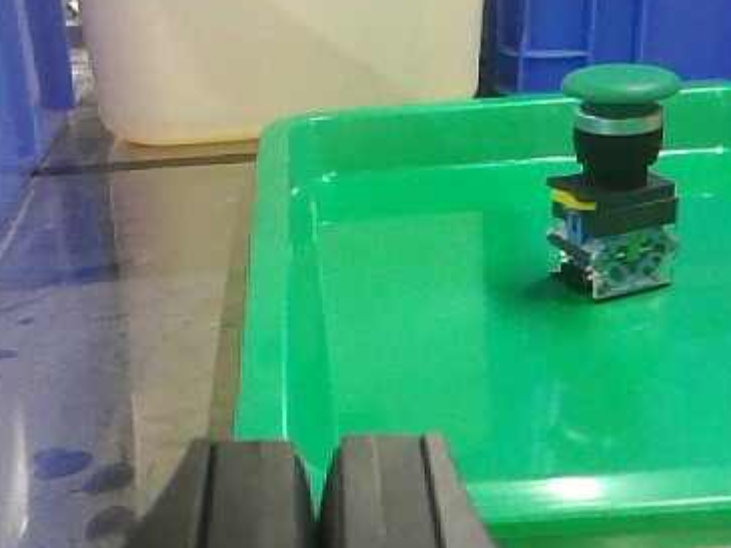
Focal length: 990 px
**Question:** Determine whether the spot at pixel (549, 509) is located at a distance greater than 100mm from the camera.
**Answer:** yes

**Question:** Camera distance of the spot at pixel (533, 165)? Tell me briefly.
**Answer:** Depth: 492mm.

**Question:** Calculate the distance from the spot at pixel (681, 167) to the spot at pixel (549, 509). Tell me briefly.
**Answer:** Just about 314mm.

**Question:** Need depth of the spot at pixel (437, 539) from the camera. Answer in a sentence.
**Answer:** Its depth is about 92mm.

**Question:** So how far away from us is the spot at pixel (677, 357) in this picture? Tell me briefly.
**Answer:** Close to 311mm.

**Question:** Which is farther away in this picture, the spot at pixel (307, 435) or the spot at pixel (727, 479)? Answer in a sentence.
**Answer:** The spot at pixel (307, 435) is farther.

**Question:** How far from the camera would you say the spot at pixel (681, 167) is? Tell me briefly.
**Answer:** Estimated at 479mm.

